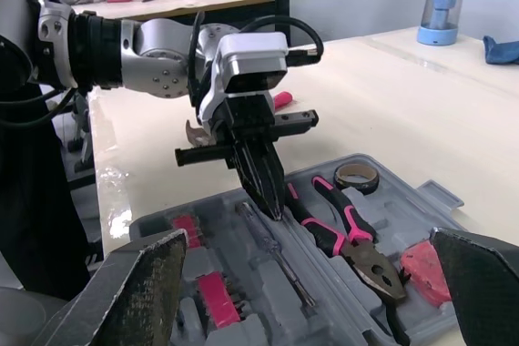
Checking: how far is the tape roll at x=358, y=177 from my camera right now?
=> about 34.8cm
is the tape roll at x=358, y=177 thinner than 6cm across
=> yes
